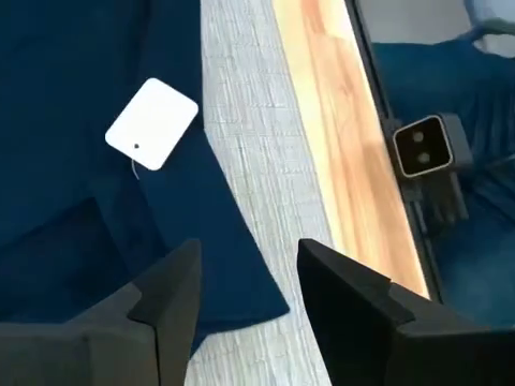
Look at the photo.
Measure how far the tag seen at [151, 121] sits above or below the gripper's centerline in the wrist view. Measure in metres. Answer: 0.026 meters up
How far in front of the tool tip does the tag seen at [151, 121] sit along the tool axis, ignoring sideways offset? Measure in metres. Answer: 0.120 meters
Exercise: find the lateral displacement from the fingertips to the tag seen at [151, 121]. Measure in metres. Answer: 0.052 meters to the left
